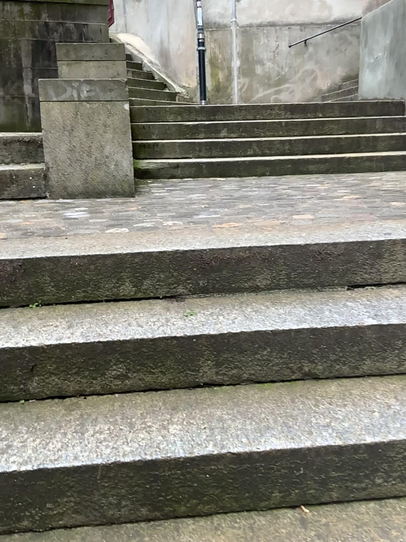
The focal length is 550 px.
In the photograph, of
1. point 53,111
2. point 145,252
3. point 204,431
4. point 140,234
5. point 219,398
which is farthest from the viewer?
point 53,111

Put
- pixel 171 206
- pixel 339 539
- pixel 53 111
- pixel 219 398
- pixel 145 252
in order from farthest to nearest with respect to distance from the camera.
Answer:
pixel 53 111 → pixel 171 206 → pixel 145 252 → pixel 219 398 → pixel 339 539

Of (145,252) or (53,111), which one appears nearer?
(145,252)

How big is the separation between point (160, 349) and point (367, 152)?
3566 millimetres

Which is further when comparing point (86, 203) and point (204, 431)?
point (86, 203)

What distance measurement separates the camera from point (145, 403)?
4.93ft

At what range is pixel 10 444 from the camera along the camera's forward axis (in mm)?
1349

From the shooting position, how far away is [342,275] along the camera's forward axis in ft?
6.02

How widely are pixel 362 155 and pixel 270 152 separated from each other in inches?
30.4

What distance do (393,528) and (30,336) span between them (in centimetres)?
104

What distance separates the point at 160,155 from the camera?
479cm

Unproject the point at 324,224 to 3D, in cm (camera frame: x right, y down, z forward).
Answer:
(47, -18, 209)

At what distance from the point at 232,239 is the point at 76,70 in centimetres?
202

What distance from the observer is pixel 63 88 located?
306 centimetres

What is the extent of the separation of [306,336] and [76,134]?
209 centimetres

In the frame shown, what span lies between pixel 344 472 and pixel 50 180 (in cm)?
240

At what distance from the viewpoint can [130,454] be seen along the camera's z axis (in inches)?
50.7

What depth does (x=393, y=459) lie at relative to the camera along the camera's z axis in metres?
1.32

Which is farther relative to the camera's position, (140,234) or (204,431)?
(140,234)

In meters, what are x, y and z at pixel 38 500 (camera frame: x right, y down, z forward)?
(-0.37, 0.52, 1.27)

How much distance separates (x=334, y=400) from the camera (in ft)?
4.83

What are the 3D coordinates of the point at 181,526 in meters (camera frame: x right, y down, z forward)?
(-0.05, 0.59, 1.29)

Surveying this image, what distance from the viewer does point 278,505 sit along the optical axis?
133 centimetres
